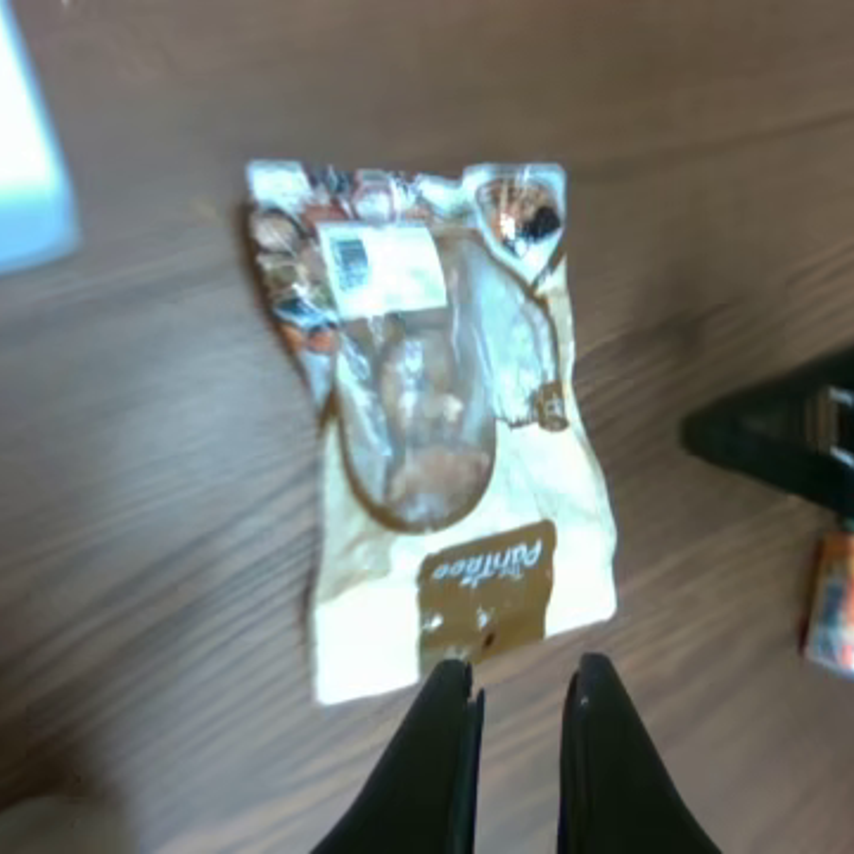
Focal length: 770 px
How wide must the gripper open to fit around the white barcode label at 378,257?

The span of the white barcode label at 378,257 from edge to edge is 4.8 cm.

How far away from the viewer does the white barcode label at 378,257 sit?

The white barcode label at 378,257 has a depth from the camera of 32.1 cm.

